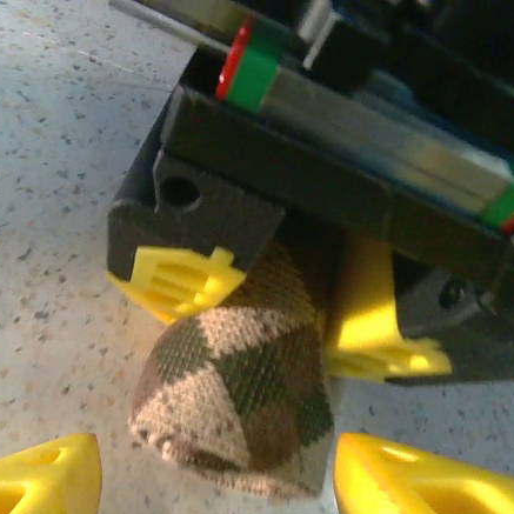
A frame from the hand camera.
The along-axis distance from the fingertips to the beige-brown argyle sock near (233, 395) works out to 0.7 centimetres.
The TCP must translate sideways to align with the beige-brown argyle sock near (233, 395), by 0.3 centimetres right.
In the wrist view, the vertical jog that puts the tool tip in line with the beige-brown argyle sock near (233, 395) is 1.0 centimetres up.
